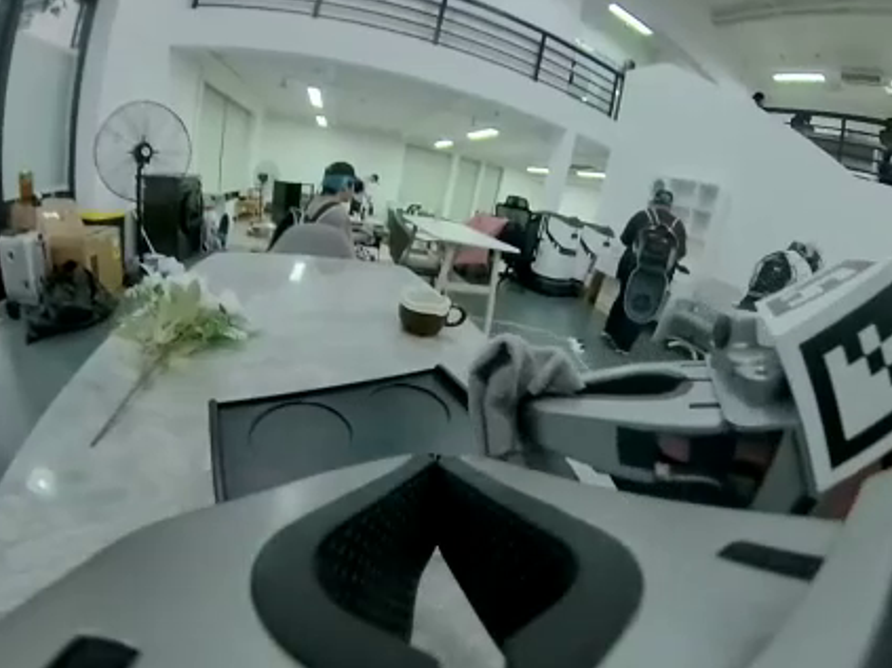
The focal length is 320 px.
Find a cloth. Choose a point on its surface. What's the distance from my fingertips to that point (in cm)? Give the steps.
Where the fingertips would meet: at (454, 448), depth: about 11.0 cm
Cloth: at (513, 369), depth: about 16.1 cm
Ahead = object depth - fingertip depth = 16.1 - 11.0 = 5.1 cm
Right of the fingertips: about 3.4 cm
Down from the fingertips: about -1.8 cm
Straight-line distance = sqrt(ahead^2 + right^2 + down^2) = sqrt(5.1^2 + 3.4^2 + (-1.8)^2) = 6.4 cm
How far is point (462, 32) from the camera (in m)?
3.264
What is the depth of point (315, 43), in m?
2.871
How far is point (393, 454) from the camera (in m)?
0.251
